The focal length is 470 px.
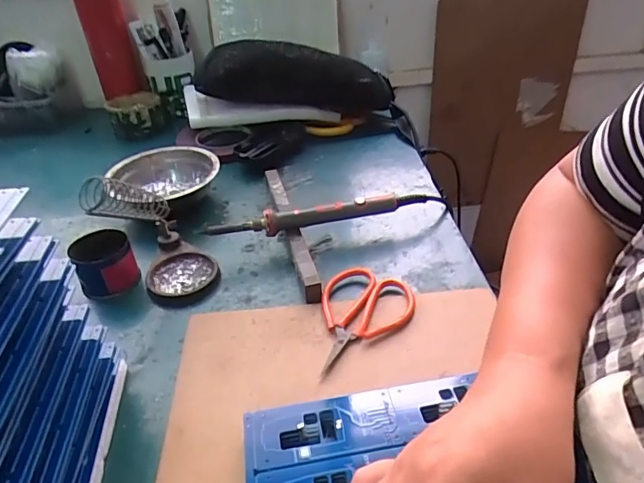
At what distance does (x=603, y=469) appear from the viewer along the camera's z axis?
208 mm

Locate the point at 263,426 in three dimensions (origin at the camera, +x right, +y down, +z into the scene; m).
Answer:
(-0.037, 0.116, 0.294)

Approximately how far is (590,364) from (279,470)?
179 millimetres

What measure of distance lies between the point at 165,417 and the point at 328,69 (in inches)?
18.05

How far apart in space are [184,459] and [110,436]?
56mm

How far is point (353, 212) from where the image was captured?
0.467m

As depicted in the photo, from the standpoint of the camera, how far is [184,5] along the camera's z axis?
64.2cm

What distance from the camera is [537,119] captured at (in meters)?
0.819

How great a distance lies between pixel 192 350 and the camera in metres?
0.374

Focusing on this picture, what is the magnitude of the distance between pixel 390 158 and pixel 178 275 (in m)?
0.306

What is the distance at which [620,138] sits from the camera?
28.3 cm

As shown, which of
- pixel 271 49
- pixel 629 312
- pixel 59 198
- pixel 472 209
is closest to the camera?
pixel 629 312

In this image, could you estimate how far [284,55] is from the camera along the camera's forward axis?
0.571 metres

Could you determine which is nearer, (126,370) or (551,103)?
(126,370)

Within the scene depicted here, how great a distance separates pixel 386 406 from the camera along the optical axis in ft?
0.993

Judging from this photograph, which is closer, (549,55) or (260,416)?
(260,416)

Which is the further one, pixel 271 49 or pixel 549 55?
pixel 549 55

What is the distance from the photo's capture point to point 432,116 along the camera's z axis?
787 mm

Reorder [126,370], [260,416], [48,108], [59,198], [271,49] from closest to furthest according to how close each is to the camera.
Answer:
[260,416] < [126,370] < [271,49] < [59,198] < [48,108]

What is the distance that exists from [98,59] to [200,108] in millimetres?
208

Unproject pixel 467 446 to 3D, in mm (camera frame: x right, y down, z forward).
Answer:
(60, 85, 194)

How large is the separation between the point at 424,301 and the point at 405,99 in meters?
0.454

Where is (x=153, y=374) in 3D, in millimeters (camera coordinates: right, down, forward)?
(-129, 101, 357)
